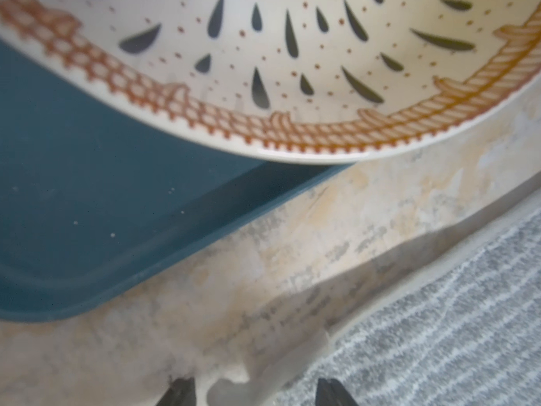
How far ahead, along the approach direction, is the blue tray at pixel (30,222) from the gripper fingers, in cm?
1.2 centimetres

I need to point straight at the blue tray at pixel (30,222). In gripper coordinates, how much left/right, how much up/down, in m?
Left by 0.067 metres; up by 0.053 metres

